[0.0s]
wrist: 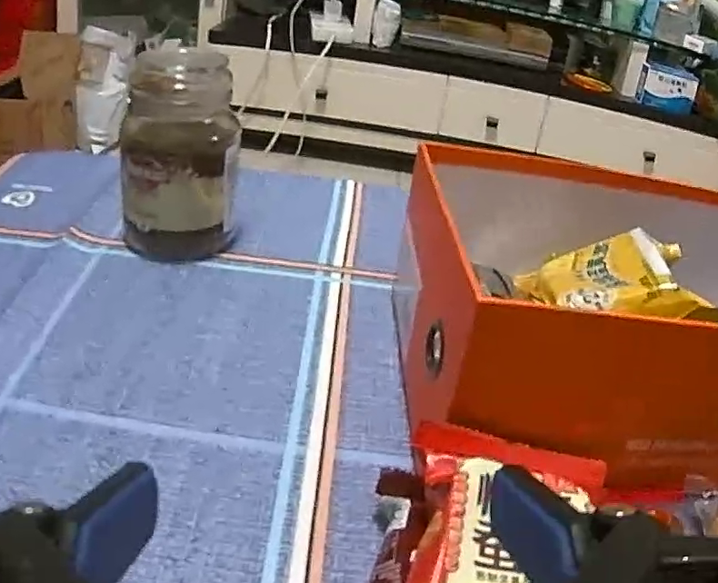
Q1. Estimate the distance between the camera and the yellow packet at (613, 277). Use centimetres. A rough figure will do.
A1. 31 cm

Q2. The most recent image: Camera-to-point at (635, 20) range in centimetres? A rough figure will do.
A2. 149 cm

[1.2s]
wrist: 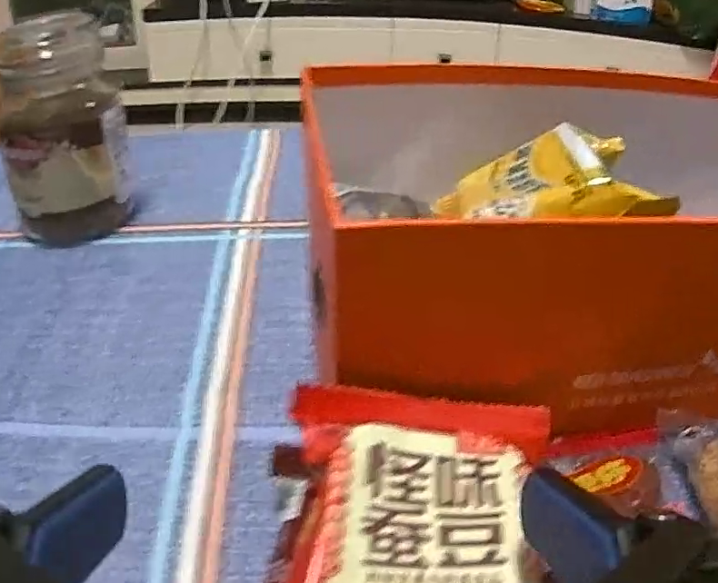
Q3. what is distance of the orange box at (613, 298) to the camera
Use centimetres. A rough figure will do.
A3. 22 cm

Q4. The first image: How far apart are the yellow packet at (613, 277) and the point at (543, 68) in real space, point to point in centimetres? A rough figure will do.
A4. 140 cm

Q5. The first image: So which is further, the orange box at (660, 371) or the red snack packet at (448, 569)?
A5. the orange box

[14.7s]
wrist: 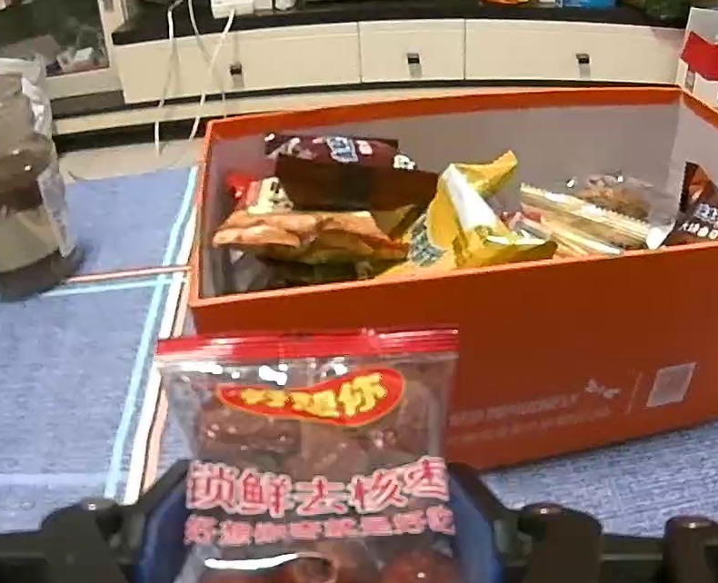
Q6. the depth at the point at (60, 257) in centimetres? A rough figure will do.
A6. 41 cm

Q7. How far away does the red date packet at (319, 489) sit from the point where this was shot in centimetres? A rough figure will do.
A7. 13 cm

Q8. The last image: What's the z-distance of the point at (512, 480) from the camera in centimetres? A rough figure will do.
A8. 28 cm

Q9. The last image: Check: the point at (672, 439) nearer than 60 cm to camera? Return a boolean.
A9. true

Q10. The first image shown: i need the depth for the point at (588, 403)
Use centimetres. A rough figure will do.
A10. 27 cm

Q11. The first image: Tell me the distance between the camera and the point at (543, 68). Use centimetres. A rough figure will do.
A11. 156 cm

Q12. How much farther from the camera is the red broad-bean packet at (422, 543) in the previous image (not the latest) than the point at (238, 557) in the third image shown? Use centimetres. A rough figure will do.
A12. 5 cm

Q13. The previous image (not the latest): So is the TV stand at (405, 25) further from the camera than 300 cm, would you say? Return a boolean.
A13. false

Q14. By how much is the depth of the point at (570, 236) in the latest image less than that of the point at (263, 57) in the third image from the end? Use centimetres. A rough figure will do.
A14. 122 cm

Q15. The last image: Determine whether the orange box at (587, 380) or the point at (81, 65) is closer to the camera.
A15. the orange box at (587, 380)

